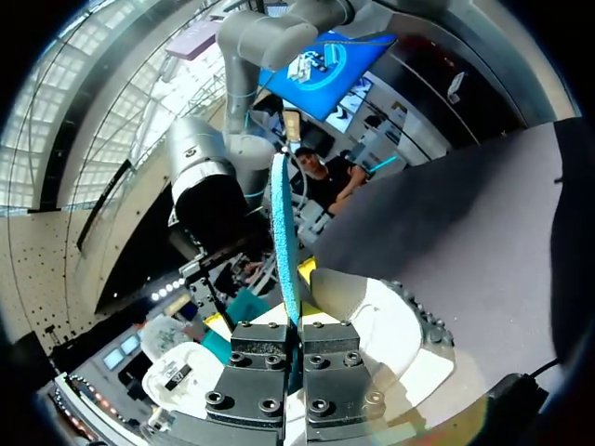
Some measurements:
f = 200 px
Which lies at a shorter distance from the camera: the point at 194,86 or the point at 408,303?
A. the point at 194,86
B. the point at 408,303

B

Camera-to-point at 146,283 range?
A. 669.9 cm
B. 459.2 cm

B

Find the depth of the point at 286,234.
A. 8.4 cm
B. 26.8 cm
C. 15.0 cm

A

Find the difference in distance from the camera, the point at 354,235 versus the point at 401,235.
A. 14.8 cm
B. 22.1 cm

B

What's the z-distance of the point at 383,199 from the camera?
A. 30.4 cm
B. 49.0 cm
C. 18.9 cm
D. 11.7 cm

B

What distance separates the point at 408,303 from the point at 383,199?
A. 130.3 cm
B. 63.6 cm
C. 91.0 cm
D. 44.5 cm

D

